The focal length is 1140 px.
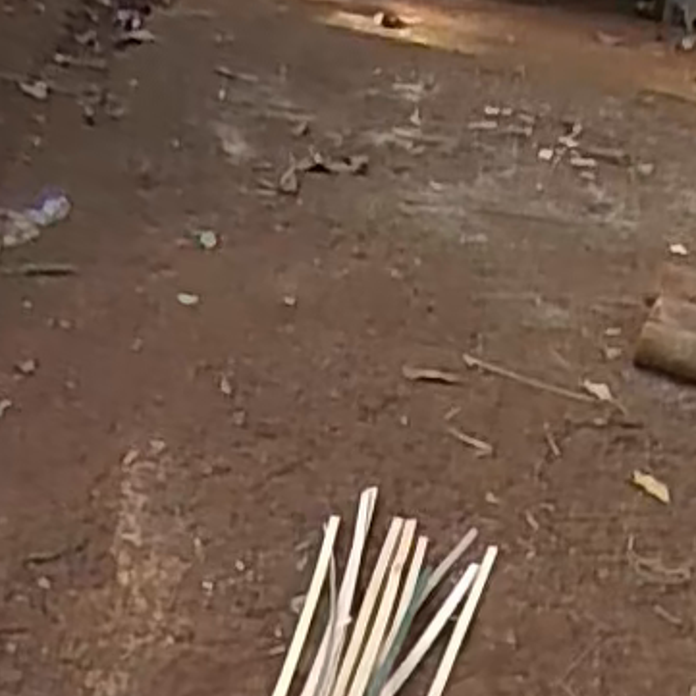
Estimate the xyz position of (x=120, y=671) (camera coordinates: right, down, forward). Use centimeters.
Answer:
(-22.3, 31.9, 111.3)

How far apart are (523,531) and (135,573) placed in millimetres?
458

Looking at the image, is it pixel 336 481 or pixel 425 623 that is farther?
pixel 336 481

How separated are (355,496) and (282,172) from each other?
54.38 inches

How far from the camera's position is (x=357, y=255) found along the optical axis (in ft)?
7.156

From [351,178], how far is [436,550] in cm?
148.6

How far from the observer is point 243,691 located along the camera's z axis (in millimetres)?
1085

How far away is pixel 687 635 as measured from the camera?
1216 millimetres

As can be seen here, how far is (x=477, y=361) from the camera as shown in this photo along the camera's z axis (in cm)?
179.5

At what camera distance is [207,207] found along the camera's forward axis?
2482mm

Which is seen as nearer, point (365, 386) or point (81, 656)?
point (81, 656)

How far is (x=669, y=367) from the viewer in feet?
5.761

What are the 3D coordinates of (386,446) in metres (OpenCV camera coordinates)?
(0.053, 0.134, 1.543)

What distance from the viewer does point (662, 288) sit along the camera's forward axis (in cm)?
188.4

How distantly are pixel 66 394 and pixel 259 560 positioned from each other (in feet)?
1.590

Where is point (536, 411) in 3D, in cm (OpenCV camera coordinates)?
(27.4, 9.2, 162.9)

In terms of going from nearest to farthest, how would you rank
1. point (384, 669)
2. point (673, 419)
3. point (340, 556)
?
point (384, 669)
point (340, 556)
point (673, 419)

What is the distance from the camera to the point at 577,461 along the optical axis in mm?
1520

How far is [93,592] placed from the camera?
48.96 inches

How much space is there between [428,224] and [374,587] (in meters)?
1.230

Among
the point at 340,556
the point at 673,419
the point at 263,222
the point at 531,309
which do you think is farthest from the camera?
the point at 263,222

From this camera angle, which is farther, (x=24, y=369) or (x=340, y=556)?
(x=24, y=369)

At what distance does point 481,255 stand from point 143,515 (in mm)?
1062
